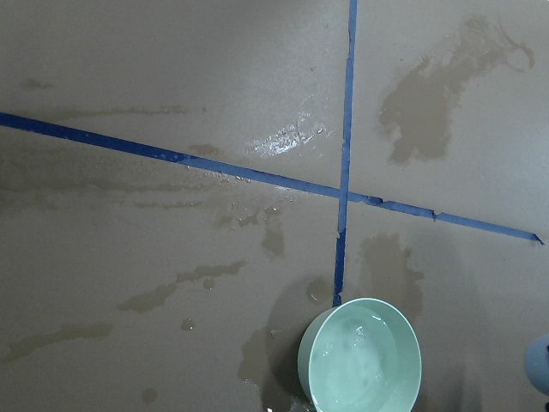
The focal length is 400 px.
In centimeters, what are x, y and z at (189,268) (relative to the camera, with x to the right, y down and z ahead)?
(-7.4, 5.2, 34.5)

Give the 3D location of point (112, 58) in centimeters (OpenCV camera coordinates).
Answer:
(-14.2, -13.1, 34.8)

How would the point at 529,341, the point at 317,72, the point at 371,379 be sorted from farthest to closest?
the point at 529,341 → the point at 317,72 → the point at 371,379

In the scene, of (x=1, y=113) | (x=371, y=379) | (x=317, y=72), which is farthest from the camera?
(x=317, y=72)

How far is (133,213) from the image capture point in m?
0.334

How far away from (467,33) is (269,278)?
1.442ft

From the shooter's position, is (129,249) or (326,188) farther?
(326,188)

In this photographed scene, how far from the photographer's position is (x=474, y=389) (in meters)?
0.448

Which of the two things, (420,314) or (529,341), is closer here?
(420,314)

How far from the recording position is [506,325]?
0.484 m

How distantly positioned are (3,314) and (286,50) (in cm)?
34.8

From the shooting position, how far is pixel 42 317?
0.296 metres

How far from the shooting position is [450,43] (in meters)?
0.528

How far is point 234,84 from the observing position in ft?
1.283

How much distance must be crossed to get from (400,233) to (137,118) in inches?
11.59

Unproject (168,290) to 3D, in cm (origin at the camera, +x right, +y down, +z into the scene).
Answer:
(-8.9, 6.9, 33.5)

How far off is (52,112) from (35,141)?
2.8 centimetres

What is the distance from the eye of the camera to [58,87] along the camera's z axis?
1.071 ft

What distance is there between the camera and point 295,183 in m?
0.399

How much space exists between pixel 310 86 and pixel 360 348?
10.79 inches

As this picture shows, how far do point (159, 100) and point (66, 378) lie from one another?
237 mm

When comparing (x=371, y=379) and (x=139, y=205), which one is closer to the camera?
(x=139, y=205)

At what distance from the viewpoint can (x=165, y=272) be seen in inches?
13.25
